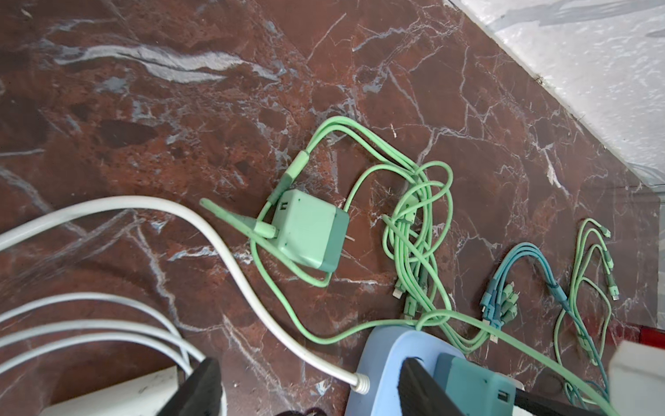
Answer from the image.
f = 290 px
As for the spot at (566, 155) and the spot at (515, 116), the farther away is the spot at (566, 155).
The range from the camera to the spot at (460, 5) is 0.348 metres.
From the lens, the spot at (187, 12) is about 0.178 metres away.
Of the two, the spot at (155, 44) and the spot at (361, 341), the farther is the spot at (361, 341).
